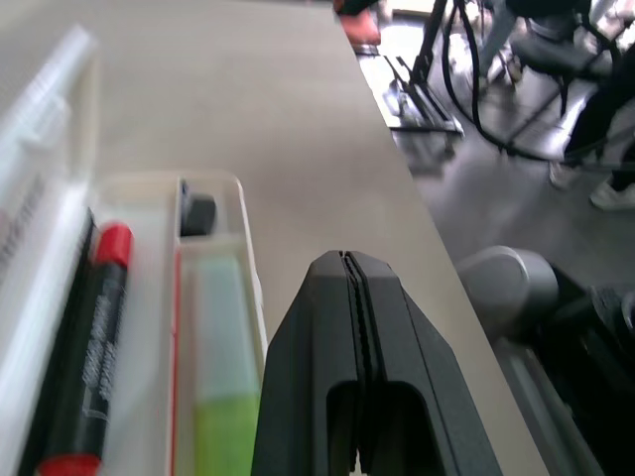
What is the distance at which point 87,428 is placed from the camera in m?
0.13

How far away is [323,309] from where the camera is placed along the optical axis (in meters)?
0.07

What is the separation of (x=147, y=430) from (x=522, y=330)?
0.36 metres

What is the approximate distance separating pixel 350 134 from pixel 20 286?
264mm

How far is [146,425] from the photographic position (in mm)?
141

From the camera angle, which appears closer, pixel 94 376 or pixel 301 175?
pixel 94 376

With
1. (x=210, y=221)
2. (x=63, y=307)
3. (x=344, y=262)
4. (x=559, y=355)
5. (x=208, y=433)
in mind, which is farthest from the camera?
(x=559, y=355)

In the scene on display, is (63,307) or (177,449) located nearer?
(177,449)

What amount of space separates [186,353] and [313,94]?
0.30 m

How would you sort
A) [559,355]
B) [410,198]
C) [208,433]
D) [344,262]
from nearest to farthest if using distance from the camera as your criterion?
[344,262], [208,433], [410,198], [559,355]

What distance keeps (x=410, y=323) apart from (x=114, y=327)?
0.456 ft

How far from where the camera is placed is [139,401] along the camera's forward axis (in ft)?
0.48

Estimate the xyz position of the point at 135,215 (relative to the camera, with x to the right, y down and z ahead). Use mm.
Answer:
(-106, -15, 227)

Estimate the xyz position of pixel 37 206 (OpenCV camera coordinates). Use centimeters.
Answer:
(-12.9, -1.6, 17.8)

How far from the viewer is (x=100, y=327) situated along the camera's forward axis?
0.16 meters

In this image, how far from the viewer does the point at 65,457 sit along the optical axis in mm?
121

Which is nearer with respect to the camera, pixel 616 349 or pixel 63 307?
pixel 63 307

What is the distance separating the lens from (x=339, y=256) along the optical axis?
0.09 meters

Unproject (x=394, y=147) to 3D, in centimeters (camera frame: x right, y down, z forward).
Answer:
(6.7, -8.1, 33.7)

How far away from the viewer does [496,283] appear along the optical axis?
38.7cm

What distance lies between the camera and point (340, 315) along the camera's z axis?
68 millimetres

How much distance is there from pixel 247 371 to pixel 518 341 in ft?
1.10

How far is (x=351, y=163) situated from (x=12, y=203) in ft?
0.72
